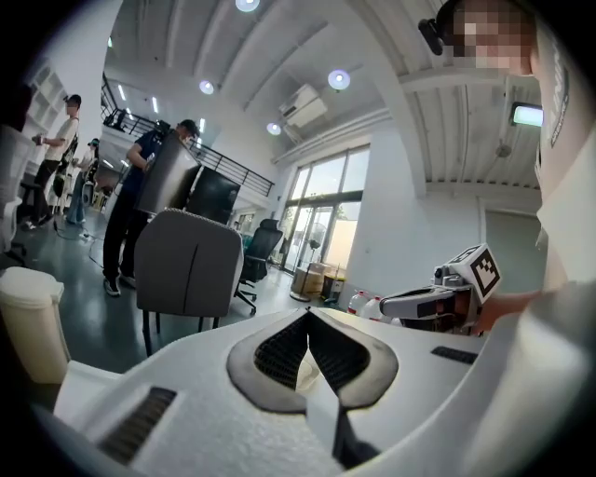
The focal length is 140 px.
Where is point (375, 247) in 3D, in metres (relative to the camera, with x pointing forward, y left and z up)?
(2.557, -1.439, -0.178)

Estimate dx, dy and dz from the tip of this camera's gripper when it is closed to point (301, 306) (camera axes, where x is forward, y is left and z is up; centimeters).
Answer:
(197.5, 1.6, -102.9)

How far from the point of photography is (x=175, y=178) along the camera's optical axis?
25.43 inches

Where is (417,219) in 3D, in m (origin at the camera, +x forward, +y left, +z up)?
(2.098, -2.072, 0.338)

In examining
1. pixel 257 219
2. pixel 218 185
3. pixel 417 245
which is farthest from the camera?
pixel 257 219

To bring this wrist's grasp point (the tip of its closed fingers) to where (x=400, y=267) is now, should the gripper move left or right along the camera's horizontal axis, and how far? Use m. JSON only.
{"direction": "right", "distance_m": 1.718}

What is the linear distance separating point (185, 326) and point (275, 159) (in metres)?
7.017

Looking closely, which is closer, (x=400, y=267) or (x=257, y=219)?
(x=400, y=267)

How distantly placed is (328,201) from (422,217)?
2552 mm

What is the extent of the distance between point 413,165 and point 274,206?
4987 mm

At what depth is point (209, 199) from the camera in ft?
3.164

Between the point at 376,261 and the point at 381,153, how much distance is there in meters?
2.642

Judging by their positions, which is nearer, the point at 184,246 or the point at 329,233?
the point at 184,246

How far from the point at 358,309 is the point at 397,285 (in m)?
0.945

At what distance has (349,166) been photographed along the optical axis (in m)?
3.951

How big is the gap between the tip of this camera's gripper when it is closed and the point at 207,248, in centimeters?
46.7

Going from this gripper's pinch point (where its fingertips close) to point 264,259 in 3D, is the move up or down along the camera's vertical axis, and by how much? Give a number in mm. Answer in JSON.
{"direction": "down", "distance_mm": 201}

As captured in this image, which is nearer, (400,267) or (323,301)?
(400,267)

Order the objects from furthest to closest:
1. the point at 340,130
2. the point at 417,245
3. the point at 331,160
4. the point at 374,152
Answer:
1. the point at 331,160
2. the point at 340,130
3. the point at 374,152
4. the point at 417,245

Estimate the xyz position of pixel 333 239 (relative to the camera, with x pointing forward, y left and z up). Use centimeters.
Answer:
(364.8, -84.4, -4.4)

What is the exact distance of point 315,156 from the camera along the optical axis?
4.960m

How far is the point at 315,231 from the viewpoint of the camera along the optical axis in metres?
4.155

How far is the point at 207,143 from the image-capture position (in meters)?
4.587

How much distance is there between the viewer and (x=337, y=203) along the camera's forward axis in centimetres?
383.9

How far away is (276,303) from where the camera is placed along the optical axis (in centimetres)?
193.6

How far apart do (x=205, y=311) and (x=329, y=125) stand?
595.3cm

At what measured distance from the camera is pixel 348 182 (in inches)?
150.30
